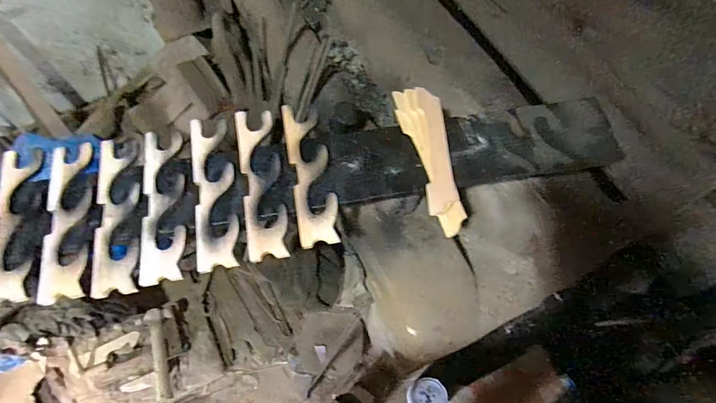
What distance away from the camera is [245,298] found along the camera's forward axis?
135.2 centimetres

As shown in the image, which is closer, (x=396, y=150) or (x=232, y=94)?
(x=396, y=150)

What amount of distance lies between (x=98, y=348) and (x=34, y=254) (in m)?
0.629

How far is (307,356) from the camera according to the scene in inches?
52.07

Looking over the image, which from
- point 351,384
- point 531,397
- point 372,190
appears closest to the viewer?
point 372,190

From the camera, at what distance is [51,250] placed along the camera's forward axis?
2.214ft

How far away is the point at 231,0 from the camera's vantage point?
1427mm

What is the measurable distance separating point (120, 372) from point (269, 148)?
2.980 feet

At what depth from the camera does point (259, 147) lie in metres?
0.779

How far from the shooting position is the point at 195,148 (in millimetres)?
768

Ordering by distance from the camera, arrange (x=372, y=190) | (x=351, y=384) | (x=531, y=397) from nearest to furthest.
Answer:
(x=372, y=190)
(x=531, y=397)
(x=351, y=384)

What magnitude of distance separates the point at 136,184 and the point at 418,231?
1.819 ft

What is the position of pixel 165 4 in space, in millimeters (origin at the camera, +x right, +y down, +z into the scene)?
(-656, -670, 1354)

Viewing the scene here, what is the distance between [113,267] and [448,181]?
1.968 ft

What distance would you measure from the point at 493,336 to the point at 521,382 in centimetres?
14.7

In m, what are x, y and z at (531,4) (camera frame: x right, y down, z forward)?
(0.550, -0.626, 1.265)

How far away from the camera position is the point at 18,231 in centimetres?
69.5

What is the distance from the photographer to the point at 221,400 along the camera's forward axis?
1.276m

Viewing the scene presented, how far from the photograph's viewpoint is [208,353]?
50.77 inches

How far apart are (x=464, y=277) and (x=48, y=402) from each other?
133.5 centimetres

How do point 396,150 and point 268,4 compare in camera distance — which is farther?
point 268,4

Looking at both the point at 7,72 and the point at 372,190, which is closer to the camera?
the point at 372,190

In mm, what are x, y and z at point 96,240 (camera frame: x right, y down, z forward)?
(-450, 67, 684)
